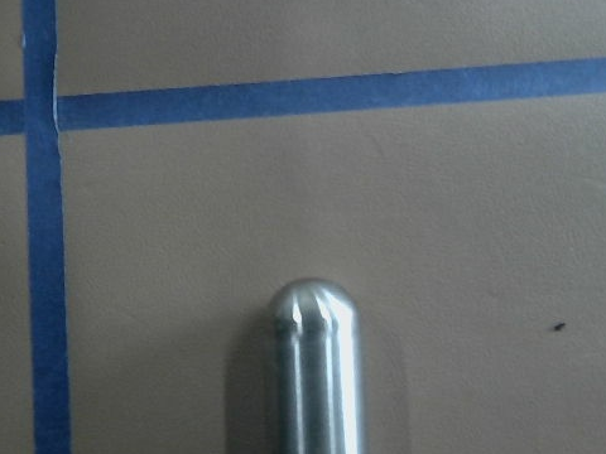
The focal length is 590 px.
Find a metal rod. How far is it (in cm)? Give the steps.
Location: (316, 320)
Endpoints: (275, 379), (360, 378)
Size in pixels = sqrt((360 - 275)^2 + (379 - 378)^2) = 85 px
Actual size: about 2.1 cm
Depth = focal length * actual size / size in pixels = 590 * 2.1 / 85 = 14.6 cm
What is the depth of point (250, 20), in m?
0.16
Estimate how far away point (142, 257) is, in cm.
15.8
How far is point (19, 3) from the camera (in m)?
0.17
